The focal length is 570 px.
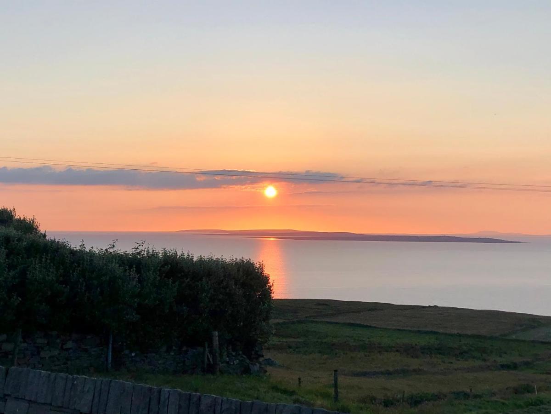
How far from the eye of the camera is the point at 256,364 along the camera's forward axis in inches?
957

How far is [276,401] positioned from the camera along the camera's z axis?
18.0 metres

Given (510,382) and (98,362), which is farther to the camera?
(510,382)

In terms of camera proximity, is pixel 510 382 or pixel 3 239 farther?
pixel 510 382

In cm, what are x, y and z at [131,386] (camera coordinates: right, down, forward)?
(-199, 246, 788)

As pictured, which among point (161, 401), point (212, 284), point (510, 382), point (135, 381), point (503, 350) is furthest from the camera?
point (503, 350)

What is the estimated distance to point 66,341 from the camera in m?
20.5

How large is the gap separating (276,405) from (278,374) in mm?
22005

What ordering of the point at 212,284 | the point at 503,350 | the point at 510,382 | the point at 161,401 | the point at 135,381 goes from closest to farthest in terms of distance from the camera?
the point at 161,401, the point at 135,381, the point at 212,284, the point at 510,382, the point at 503,350

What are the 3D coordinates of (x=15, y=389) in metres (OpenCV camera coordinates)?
(-3.87, 2.71, 8.52)

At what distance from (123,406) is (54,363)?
13.8m

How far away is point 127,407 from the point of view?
307 inches

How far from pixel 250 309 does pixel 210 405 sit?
16946mm

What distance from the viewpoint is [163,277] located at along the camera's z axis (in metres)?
22.3

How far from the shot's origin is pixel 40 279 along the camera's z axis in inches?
758

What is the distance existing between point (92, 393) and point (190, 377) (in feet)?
43.1

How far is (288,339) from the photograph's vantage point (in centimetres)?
4803

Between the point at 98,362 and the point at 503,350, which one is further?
the point at 503,350

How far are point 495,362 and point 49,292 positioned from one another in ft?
98.9

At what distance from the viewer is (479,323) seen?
66625 mm

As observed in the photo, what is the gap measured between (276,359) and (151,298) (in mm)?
17775

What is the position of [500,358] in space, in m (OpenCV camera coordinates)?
(15.90, 10.70, 40.50)

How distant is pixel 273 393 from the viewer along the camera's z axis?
19.5 m
